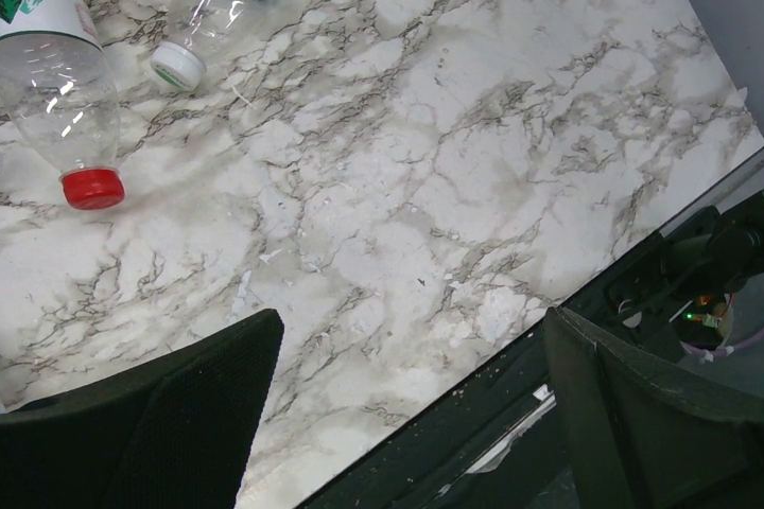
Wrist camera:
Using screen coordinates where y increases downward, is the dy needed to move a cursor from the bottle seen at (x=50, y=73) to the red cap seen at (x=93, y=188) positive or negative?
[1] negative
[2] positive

2

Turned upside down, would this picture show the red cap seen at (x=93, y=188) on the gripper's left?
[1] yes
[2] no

2

